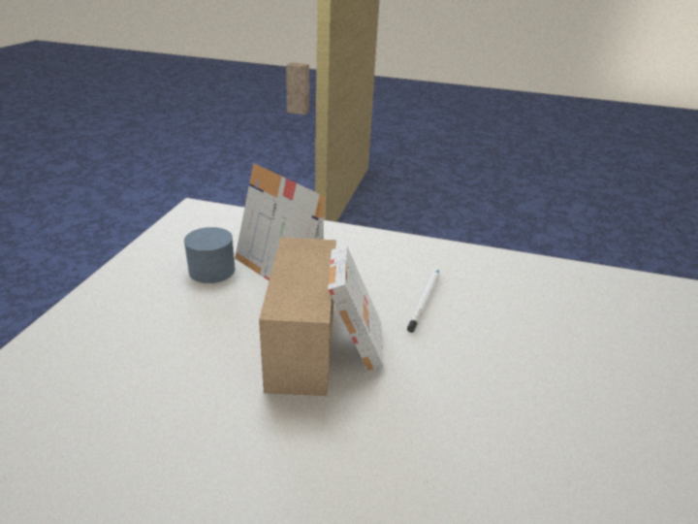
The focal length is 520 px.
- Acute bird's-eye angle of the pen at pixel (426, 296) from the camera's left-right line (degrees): 68 degrees
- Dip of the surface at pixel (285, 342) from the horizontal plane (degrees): 90 degrees
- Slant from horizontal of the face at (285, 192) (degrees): 72 degrees
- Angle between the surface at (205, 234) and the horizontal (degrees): 0 degrees
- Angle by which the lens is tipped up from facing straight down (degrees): 57 degrees
